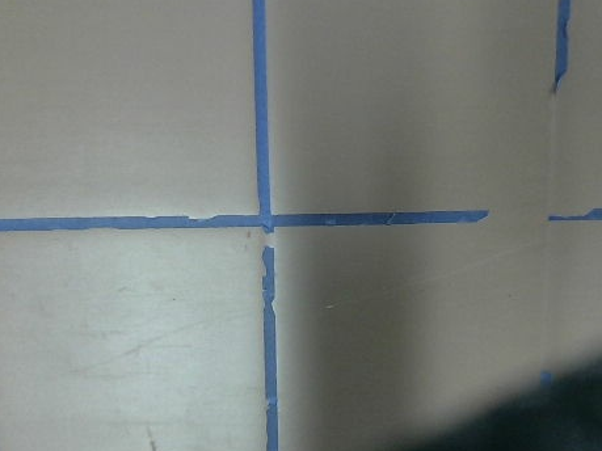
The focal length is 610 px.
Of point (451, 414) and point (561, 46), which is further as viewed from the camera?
point (451, 414)

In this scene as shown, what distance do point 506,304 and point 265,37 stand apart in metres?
0.299

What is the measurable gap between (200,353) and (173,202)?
0.425 feet

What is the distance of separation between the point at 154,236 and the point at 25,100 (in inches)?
5.59

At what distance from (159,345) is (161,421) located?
0.226ft

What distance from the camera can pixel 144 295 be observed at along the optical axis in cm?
51.1

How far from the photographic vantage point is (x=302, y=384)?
0.527 m

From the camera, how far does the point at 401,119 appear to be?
0.494m

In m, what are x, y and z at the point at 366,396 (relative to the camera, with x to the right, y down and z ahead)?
(0.057, 0.150, 0.531)

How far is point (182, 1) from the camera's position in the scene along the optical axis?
0.474 meters

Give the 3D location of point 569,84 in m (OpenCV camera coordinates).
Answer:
(0.217, -0.114, 0.493)

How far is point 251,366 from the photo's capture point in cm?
52.3

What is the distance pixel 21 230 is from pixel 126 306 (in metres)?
0.102

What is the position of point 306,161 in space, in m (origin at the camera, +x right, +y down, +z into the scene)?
(0.004, -0.051, 0.497)

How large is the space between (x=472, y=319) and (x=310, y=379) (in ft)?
0.491

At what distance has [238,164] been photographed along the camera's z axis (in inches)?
19.51

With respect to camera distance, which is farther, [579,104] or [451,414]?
[451,414]

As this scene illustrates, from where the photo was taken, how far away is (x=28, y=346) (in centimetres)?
51.4

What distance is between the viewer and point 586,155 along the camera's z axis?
50.3 cm

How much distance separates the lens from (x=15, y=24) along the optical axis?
1.551ft
